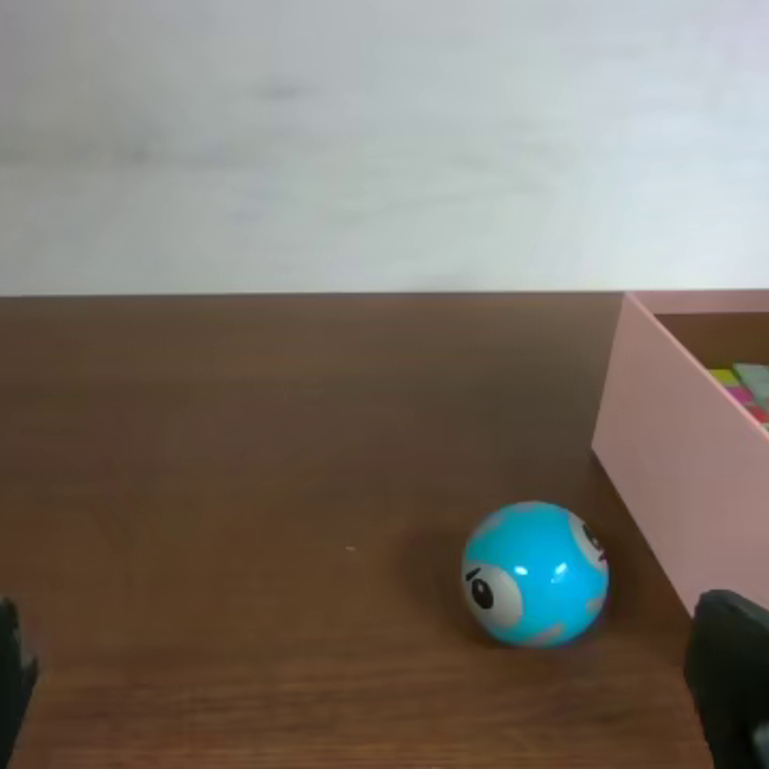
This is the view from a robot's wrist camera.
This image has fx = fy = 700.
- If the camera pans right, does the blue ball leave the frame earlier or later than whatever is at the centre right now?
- Later
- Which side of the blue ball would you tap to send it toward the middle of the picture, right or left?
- Right
